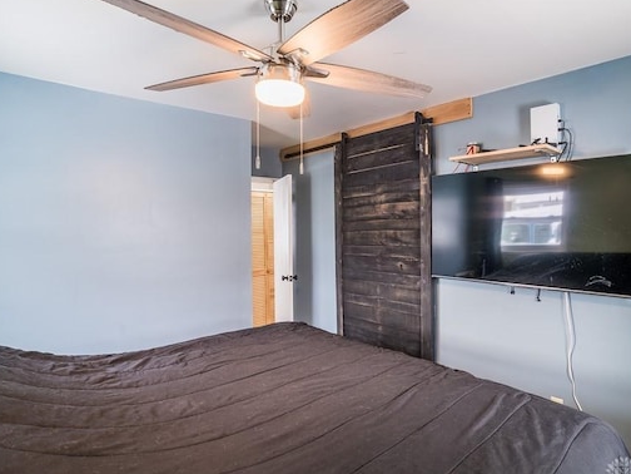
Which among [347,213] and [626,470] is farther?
[347,213]

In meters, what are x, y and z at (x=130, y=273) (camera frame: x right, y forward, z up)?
(-1.36, 2.88, -0.27)

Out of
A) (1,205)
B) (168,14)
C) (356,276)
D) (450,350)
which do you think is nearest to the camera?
(168,14)

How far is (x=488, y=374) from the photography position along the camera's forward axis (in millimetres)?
2661

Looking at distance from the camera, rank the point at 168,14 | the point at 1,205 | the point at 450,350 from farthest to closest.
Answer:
the point at 450,350 → the point at 1,205 → the point at 168,14

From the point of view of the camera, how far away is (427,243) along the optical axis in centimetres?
291

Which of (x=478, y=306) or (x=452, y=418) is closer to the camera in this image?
(x=452, y=418)

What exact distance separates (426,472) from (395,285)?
217 centimetres

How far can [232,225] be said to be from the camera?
3.34 m

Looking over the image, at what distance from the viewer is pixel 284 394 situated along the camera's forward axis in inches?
62.4

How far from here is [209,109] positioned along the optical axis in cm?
313

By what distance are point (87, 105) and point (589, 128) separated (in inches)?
131

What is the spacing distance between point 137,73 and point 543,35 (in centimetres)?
234

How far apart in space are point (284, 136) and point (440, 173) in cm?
182

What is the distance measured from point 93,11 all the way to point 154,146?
133cm

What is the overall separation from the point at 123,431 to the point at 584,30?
263 cm

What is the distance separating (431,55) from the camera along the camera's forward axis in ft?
6.66

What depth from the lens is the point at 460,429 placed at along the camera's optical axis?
127 cm

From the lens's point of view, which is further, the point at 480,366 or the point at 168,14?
the point at 480,366

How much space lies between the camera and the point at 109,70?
2.35 meters

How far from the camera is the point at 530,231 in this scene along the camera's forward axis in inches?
89.0

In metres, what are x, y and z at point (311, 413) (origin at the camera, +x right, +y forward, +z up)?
(-0.01, 1.42, -0.66)

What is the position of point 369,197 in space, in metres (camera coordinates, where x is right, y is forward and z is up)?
(0.52, 3.41, 0.37)
